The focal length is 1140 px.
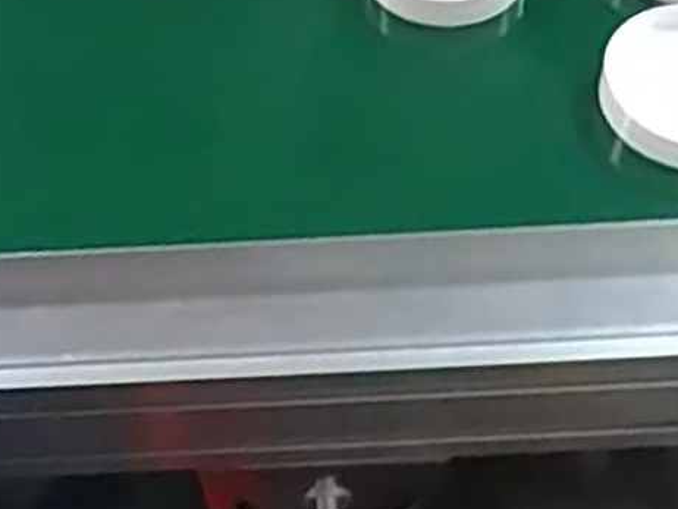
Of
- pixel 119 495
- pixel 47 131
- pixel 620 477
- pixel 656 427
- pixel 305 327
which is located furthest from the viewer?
pixel 620 477

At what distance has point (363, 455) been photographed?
0.48 metres

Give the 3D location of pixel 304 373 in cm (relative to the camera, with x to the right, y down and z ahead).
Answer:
(-1.3, 4.3, 41.8)

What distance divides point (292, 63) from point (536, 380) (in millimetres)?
486

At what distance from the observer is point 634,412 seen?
45.8cm

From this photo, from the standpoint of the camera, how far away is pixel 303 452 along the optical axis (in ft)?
1.56

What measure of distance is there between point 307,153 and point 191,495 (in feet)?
1.07

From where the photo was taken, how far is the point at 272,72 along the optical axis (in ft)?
2.90

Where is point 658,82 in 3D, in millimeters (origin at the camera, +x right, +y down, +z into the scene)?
(136, -73, 486)

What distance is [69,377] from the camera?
0.41 metres

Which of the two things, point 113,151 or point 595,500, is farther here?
point 595,500

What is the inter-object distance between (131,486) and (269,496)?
0.18 meters

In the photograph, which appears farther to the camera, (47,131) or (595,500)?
(595,500)

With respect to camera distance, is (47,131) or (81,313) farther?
(47,131)

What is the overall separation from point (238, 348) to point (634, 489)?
754 mm

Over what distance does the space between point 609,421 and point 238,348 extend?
15.5 cm

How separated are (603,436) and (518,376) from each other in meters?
0.07

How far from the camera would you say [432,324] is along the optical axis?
42.2cm

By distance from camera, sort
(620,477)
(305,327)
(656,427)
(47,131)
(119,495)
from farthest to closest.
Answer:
1. (620,477)
2. (47,131)
3. (119,495)
4. (656,427)
5. (305,327)

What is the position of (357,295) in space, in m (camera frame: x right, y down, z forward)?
(0.007, 0.015, 0.432)

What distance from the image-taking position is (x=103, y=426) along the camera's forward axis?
1.447 ft

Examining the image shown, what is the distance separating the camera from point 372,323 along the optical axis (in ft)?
1.40

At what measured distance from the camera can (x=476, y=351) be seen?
0.42 metres
